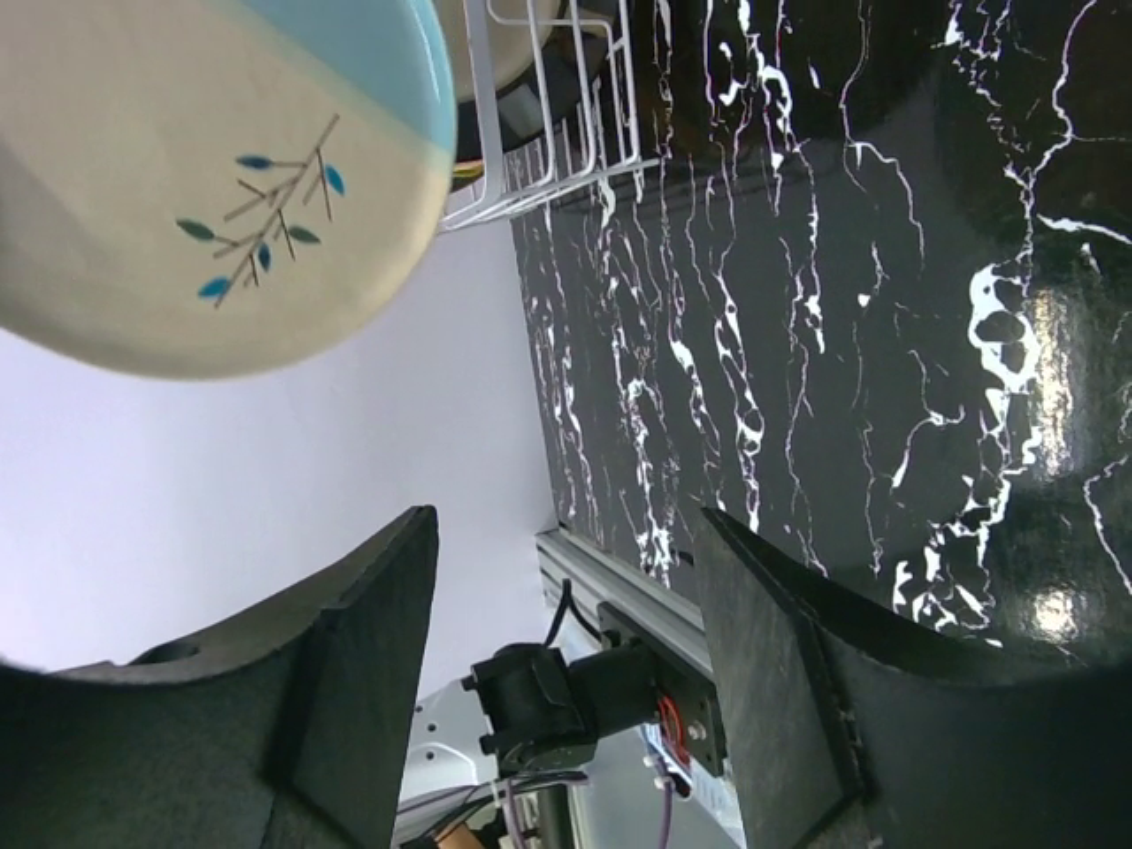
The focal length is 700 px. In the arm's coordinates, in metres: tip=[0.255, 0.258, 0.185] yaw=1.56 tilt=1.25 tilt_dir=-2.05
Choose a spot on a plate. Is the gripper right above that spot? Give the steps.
Plate: pixel (225, 168)
Where the gripper would land: (1114, 409)
Gap right in the image ~ -0.196 m
Gap up in the image ~ 0.063 m
Image right, in the arm's axes = (cos(yaw), sin(yaw)) = (cos(1.56), sin(1.56)) = (0.011, 1.000)
Image up, in the arm's axes = (-sin(yaw), cos(yaw)) = (-1.000, 0.011)
Move = gap right * image right + gap up * image up = -0.196 * (0.011, 1.000) + 0.063 * (-1.000, 0.011) = (-0.065, -0.195) m
Goal = tip + move = (0.255, 0.258) + (-0.065, -0.195) = (0.190, 0.063) m
Distance to move = sqrt((-0.065)**2 + (-0.195)**2) = 0.206 m
Lined up (within 0.02 m)? 0.206 >= 0.02, so no
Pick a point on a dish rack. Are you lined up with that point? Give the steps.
Dish rack: pixel (575, 154)
Where the gripper would land: (1114, 409)
Gap right in the image ~ -0.395 m
Gap up in the image ~ 0.055 m
Image right, in the arm's axes = (cos(yaw), sin(yaw)) = (cos(1.56), sin(1.56)) = (0.011, 1.000)
Image up, in the arm's axes = (-sin(yaw), cos(yaw)) = (-1.000, 0.011)
Move = gap right * image right + gap up * image up = -0.395 * (0.011, 1.000) + 0.055 * (-1.000, 0.011) = (-0.059, -0.394) m
Goal = tip + move = (0.255, 0.258) + (-0.059, -0.394) = (0.196, -0.136) m
Distance to move = sqrt((-0.059)**2 + (-0.394)**2) = 0.398 m
Lined up (within 0.02 m)? 0.398 >= 0.02, so no
